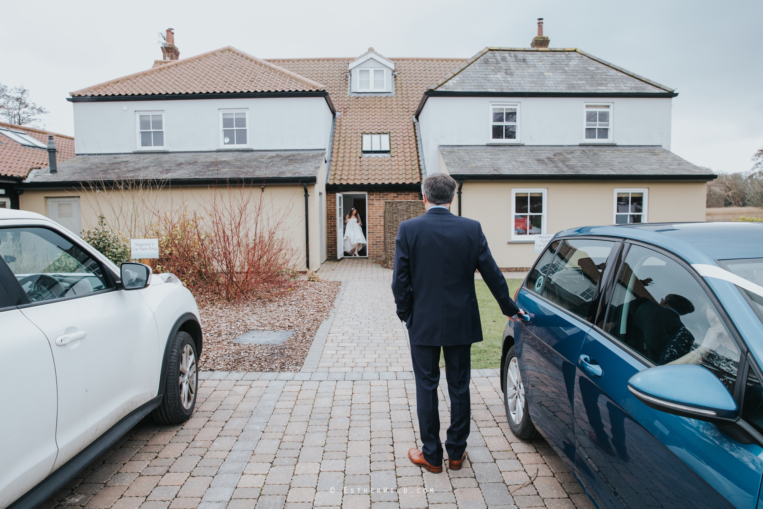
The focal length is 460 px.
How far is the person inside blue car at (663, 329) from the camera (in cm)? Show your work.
Edges: (666, 295), (666, 363)
Real span: about 29.9 cm
Span in the image = 363 - 295 = 68 px
Depth = focal length * real span / span in the image = 460 * 29.9 / 68 = 202.3 cm
